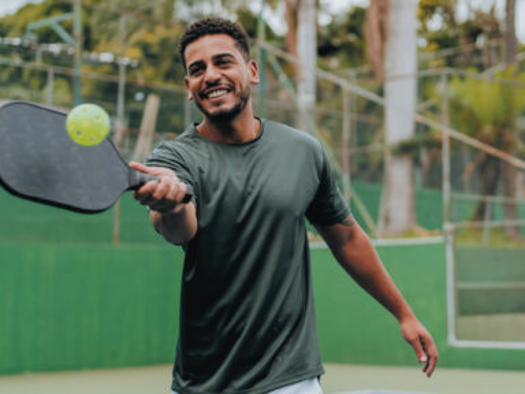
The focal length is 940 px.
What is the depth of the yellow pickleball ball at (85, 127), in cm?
188.8
